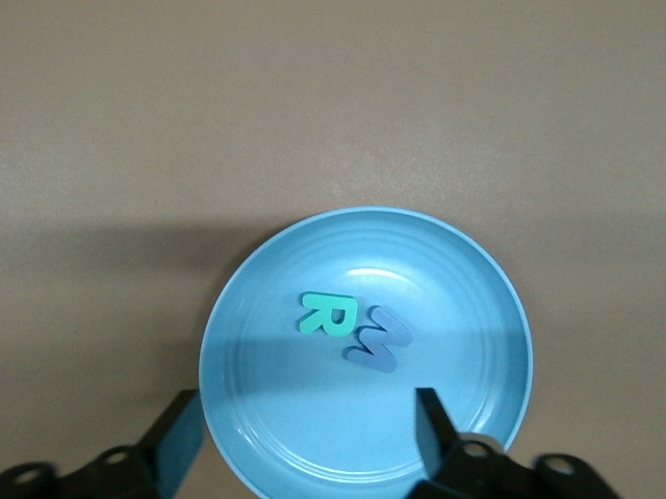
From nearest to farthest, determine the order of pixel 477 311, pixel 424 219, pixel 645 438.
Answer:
pixel 424 219
pixel 477 311
pixel 645 438

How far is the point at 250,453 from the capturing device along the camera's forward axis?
0.801ft

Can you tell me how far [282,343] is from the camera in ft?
0.822

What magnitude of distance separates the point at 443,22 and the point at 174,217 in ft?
0.672

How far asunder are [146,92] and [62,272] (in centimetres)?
12.1

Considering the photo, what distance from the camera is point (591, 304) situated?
0.268 meters

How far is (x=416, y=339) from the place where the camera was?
0.257 m

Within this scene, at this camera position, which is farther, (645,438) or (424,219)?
(645,438)

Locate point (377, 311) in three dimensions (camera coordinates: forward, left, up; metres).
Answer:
(0.250, -0.026, -0.037)

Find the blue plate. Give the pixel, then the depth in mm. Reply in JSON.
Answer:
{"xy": [251, 417], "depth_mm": 249}

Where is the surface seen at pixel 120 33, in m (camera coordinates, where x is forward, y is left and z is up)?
(0.234, 0.126, 0.128)

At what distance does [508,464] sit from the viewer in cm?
10.7

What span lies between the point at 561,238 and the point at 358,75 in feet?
0.551

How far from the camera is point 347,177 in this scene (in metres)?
0.250

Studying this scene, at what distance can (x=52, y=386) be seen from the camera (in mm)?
248

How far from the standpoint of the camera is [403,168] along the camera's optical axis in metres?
0.252

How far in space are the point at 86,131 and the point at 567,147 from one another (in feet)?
0.980

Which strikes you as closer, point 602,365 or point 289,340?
point 289,340
